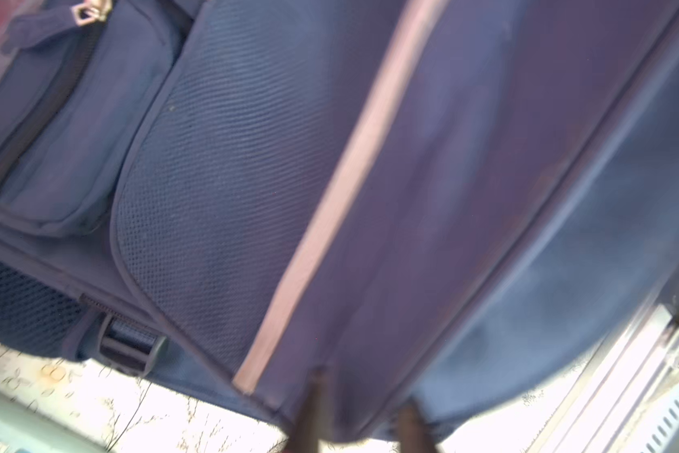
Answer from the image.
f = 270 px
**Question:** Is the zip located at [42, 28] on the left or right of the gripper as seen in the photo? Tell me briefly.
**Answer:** That's left.

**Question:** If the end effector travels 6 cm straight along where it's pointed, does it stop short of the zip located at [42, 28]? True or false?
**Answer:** True

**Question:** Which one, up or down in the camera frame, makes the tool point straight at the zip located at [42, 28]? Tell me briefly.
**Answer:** Up from the camera's view.

